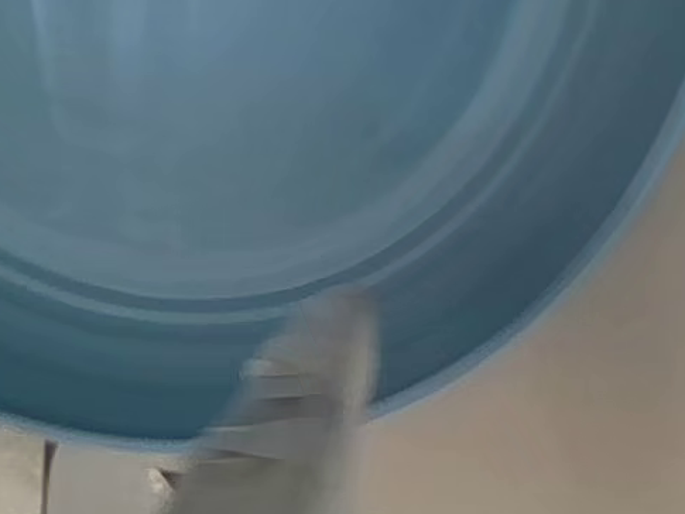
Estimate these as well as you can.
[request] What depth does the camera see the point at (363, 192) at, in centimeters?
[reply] Close to 18.2 cm.
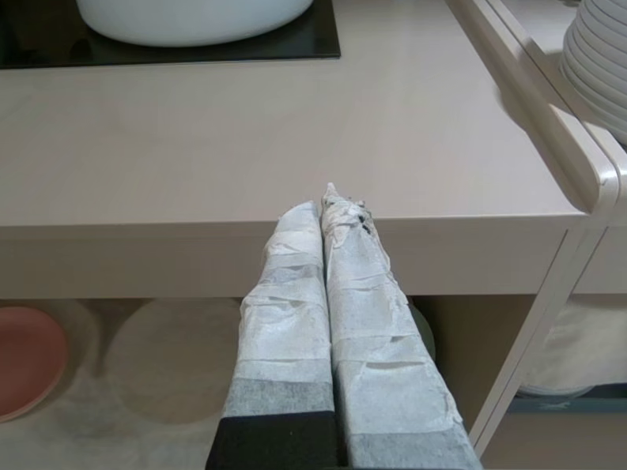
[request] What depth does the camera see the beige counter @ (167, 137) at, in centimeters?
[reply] Close to 45.9 cm.
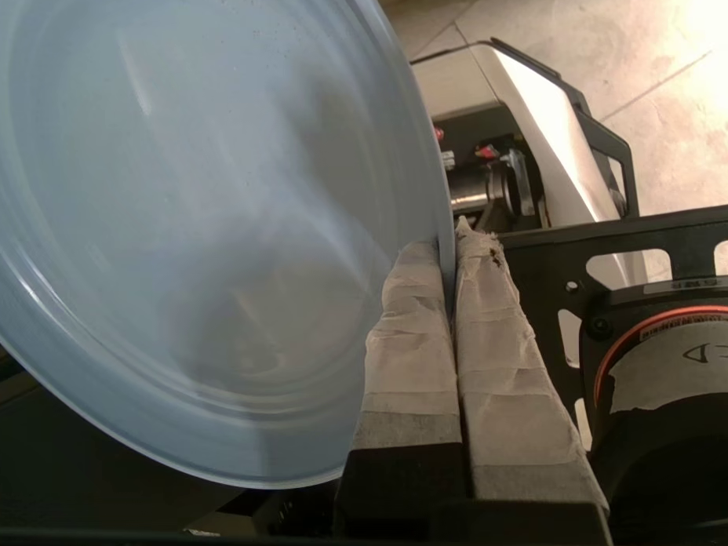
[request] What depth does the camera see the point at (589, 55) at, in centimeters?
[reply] Close to 93.2 cm.
